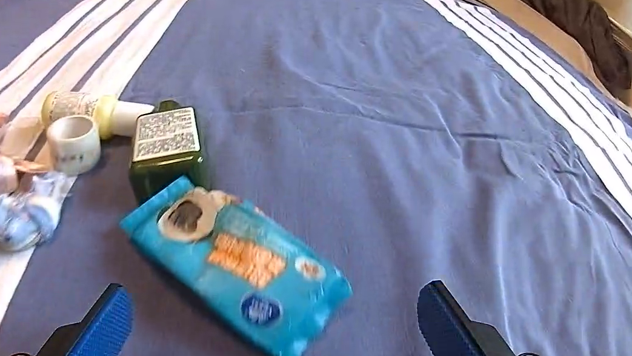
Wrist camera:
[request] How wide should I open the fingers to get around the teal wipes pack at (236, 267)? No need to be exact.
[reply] 4 cm
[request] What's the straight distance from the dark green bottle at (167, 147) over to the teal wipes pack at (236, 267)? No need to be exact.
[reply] 8 cm
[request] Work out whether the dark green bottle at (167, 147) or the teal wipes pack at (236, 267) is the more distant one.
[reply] The dark green bottle
